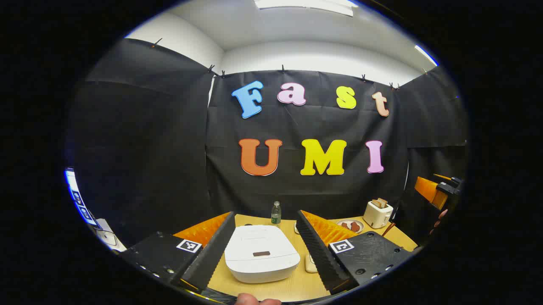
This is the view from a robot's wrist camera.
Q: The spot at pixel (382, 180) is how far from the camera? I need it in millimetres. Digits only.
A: 751
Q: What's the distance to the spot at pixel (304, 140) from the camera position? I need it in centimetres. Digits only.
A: 88.2
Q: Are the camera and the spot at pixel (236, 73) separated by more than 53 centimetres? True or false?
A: True.
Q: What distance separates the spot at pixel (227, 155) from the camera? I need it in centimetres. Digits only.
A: 92.4
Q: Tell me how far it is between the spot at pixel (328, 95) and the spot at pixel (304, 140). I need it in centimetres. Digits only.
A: 47.2
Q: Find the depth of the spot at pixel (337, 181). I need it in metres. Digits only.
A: 0.834
